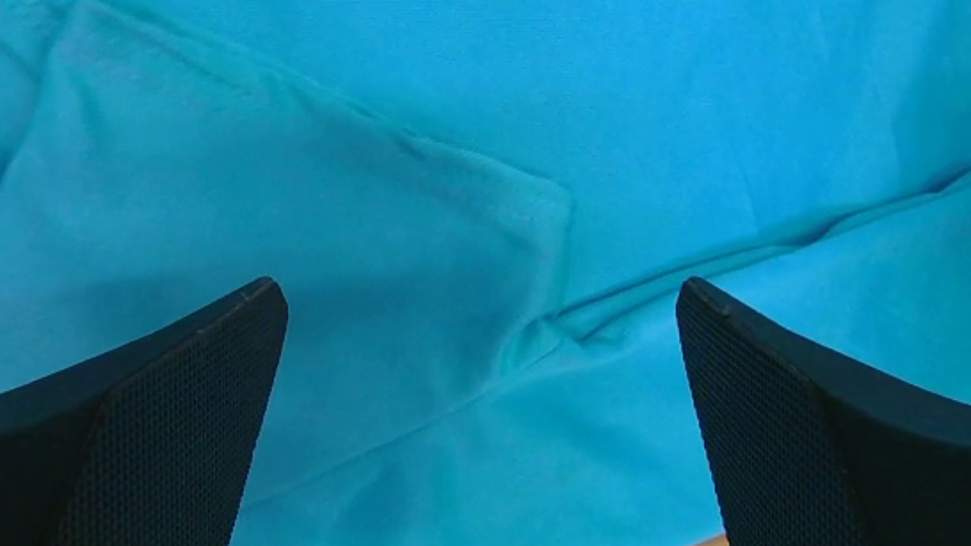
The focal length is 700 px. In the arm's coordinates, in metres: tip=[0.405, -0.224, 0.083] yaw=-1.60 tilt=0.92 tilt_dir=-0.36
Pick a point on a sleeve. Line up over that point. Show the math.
Sleeve: pixel (287, 237)
Spot straight below the gripper: (403, 267)
Gap right in the picture: about -0.032 m
Gap up in the picture: about 0.010 m
Picture right, in the arm's axes = (cos(yaw), sin(yaw)) = (cos(-1.60), sin(-1.60)) = (-0.029, -1.000)
Picture up, in the arm's axes = (-sin(yaw), cos(yaw)) = (1.000, -0.029)
Move = gap right * picture right + gap up * picture up = -0.032 * (-0.029, -1.000) + 0.010 * (1.000, -0.029) = (0.011, 0.032) m
New position = tip + move = (0.405, -0.224) + (0.011, 0.032) = (0.416, -0.192) m
Distance to move = sqrt(0.011^2 + 0.032^2) = 0.034 m
Lined up to begin with (within 0.02 m)? 0.034 >= 0.02, so no
